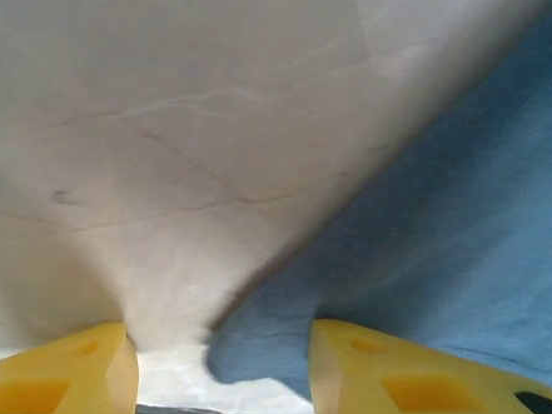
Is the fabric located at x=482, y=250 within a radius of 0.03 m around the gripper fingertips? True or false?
False

